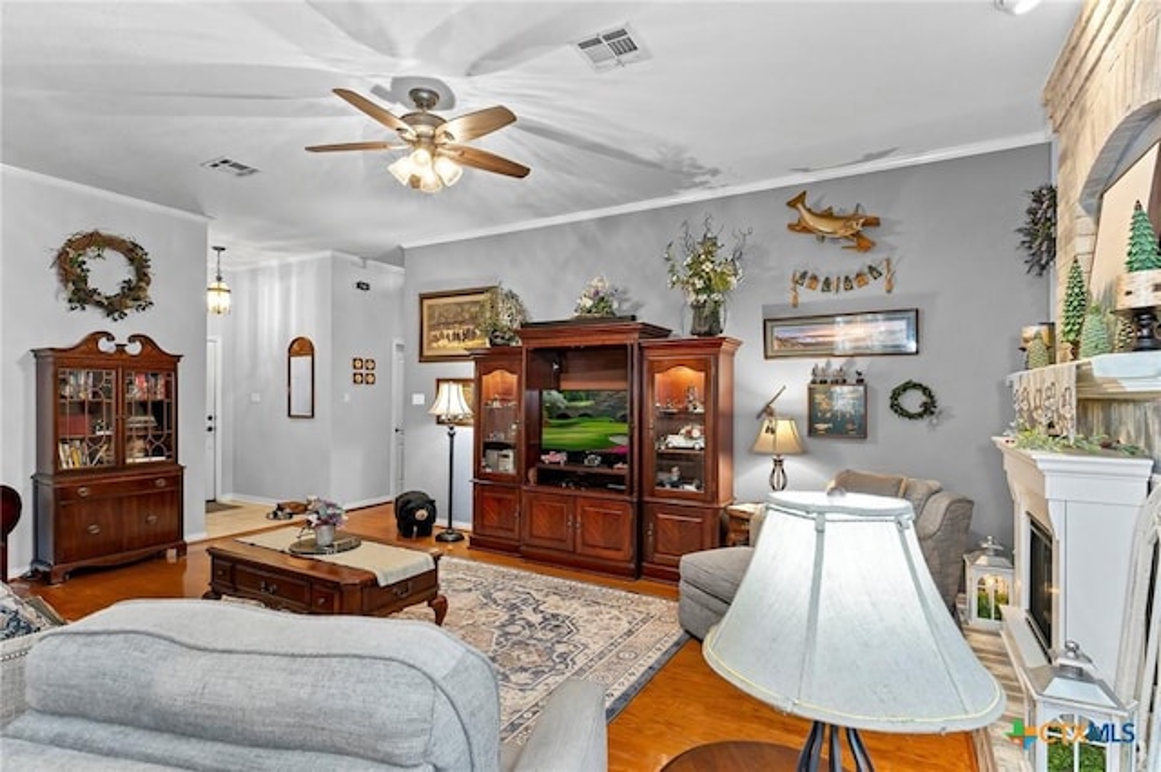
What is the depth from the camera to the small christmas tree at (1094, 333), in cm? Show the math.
Opposite edges: (1096, 302), (1096, 355)
Actual size across the view ≈ 19.8 cm
Size in the image = 355 - 302 = 53 px
Focal length ≈ 600 px
Depth = focal length * actual size / size in the image = 600 * 19.8 / 53 = 224.2 cm
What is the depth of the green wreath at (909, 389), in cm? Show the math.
Opposite edges: (889, 400), (937, 400)
Actual size across the view ≈ 32.5 cm
Size in the image = 937 - 889 = 48 px
Depth = focal length * actual size / size in the image = 600 * 32.5 / 48 = 406.2 cm
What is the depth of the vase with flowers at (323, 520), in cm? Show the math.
Opposite edges: (322, 498), (322, 549)
Actual size across the view ≈ 28.7 cm
Size in the image = 549 - 498 = 51 px
Depth = focal length * actual size / size in the image = 600 * 28.7 / 51 = 337.6 cm
